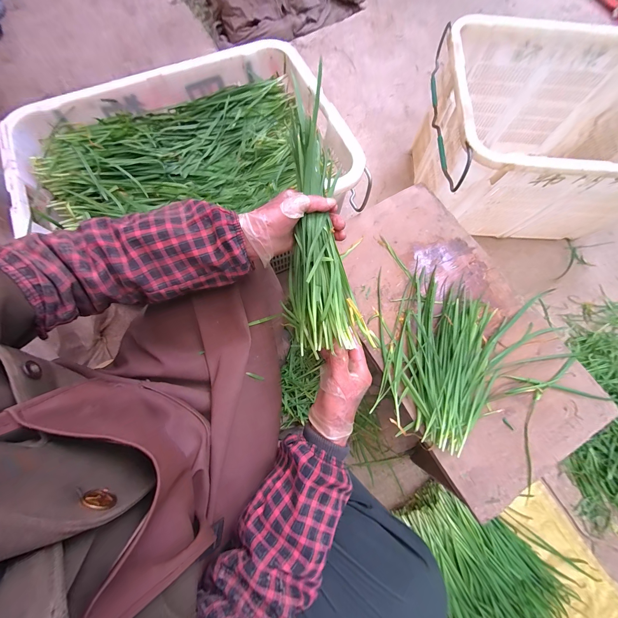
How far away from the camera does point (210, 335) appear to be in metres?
0.434

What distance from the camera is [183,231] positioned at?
31.8cm

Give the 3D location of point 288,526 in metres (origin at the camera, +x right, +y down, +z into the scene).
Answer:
(-0.023, 0.245, 0.295)

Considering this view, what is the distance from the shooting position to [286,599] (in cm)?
27.1

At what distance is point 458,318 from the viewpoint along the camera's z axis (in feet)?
1.731

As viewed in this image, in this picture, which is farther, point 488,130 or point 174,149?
point 488,130

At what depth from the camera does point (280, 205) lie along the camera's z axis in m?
0.330

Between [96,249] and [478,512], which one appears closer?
[96,249]

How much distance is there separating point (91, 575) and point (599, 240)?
1.395 meters

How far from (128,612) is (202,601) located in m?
0.153

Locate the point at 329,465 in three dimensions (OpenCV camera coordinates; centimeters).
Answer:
(2.5, 19.1, 31.9)

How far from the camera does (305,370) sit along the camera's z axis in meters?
0.735

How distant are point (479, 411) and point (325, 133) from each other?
0.661 metres

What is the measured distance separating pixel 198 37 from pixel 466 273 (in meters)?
1.431

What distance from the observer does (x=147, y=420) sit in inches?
11.47

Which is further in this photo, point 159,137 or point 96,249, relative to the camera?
point 159,137

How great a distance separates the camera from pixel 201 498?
32.0cm

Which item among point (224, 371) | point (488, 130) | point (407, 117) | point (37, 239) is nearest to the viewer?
point (37, 239)

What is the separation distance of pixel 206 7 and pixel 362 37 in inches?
28.76

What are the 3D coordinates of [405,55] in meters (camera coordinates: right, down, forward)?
(0.398, -1.040, 1.070)

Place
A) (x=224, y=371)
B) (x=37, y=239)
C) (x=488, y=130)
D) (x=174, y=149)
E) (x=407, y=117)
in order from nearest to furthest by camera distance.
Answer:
(x=37, y=239) < (x=224, y=371) < (x=174, y=149) < (x=488, y=130) < (x=407, y=117)

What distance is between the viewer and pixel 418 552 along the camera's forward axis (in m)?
0.340

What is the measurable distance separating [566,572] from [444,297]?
749 millimetres
